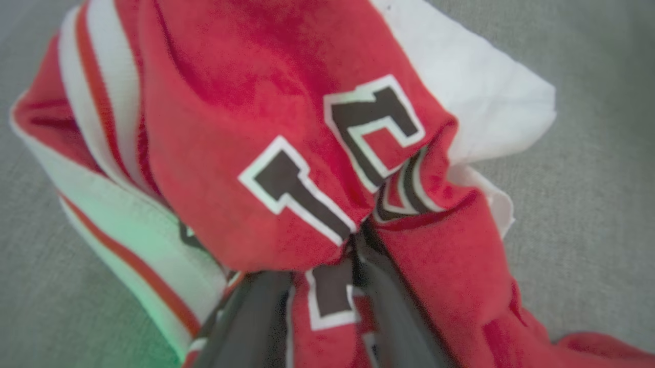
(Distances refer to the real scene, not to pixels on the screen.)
[request] Quick check: how far is the spot at pixel 81,279 from the spot at pixel 596,59?
[reply] 26.0 centimetres
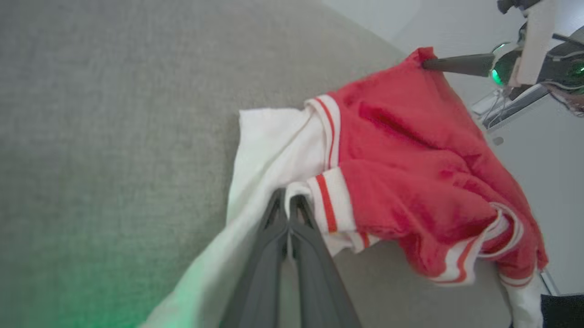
[request] Quick check: how far is the spot at pixel 490,306 from the spot at pixel 503,302?
[reply] 3.1 centimetres
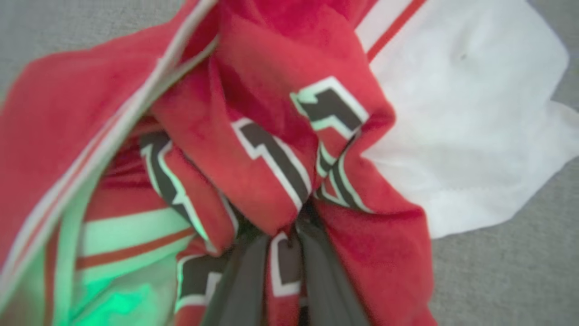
[request] Quick check: how far is the spot at pixel 439,243 from the spot at pixel 504,280?
[reply] 3.2 centimetres
